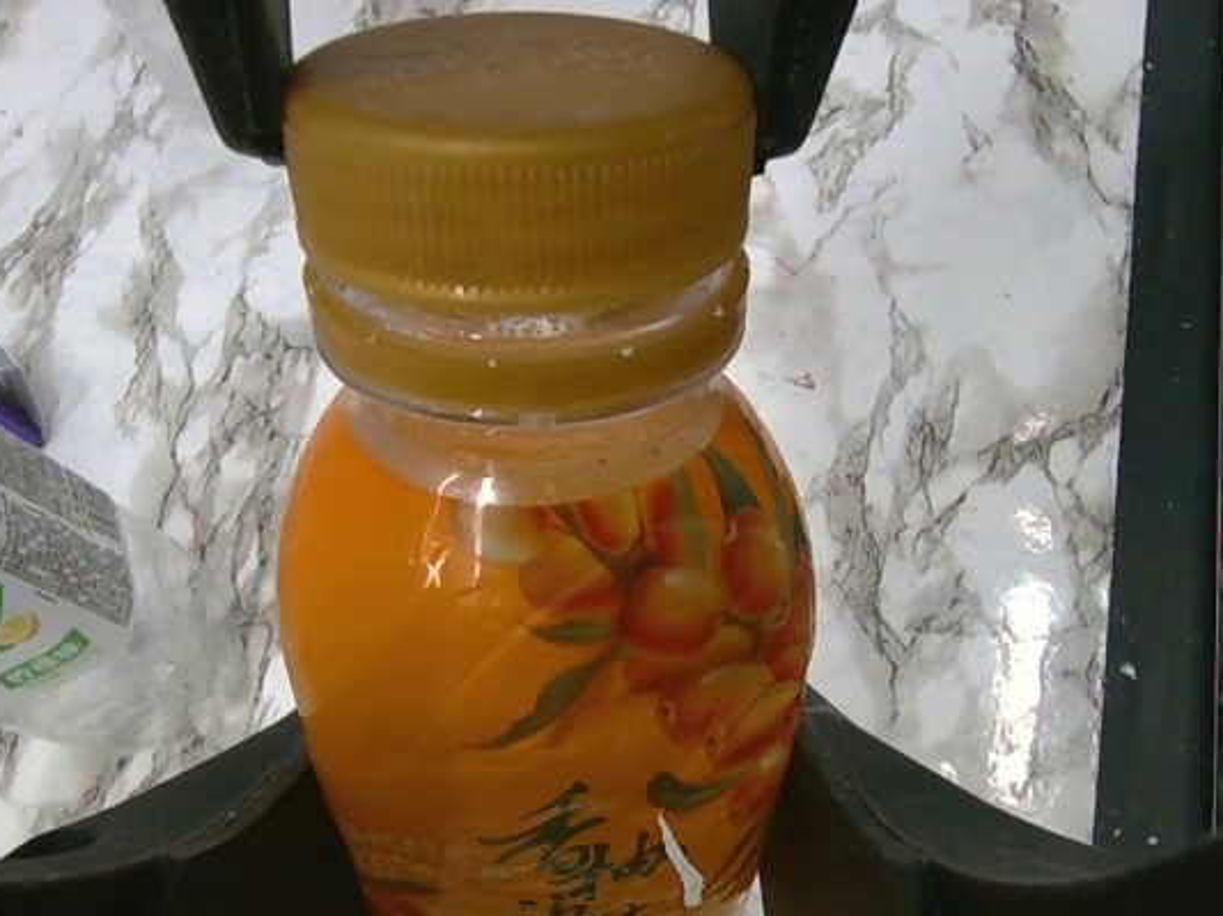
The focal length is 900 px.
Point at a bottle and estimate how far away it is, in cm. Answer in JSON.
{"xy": [547, 575], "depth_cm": 7.6}
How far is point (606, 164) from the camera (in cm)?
5.9
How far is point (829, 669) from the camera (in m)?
0.291
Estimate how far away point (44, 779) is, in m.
0.318
